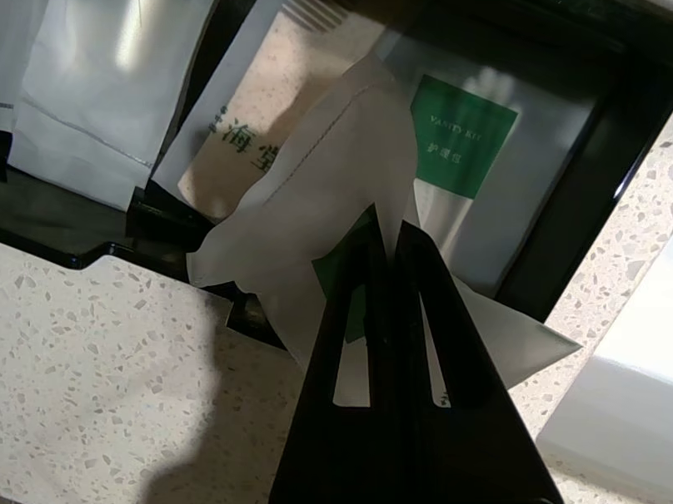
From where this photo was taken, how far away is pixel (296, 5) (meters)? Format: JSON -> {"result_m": 0.155}
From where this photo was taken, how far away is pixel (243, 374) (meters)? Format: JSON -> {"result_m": 0.226}
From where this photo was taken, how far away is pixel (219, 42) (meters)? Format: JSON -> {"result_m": 0.163}
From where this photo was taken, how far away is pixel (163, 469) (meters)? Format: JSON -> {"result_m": 0.249}
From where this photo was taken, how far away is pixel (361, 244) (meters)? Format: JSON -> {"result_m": 0.125}
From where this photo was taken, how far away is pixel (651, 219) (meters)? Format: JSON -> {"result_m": 0.189}
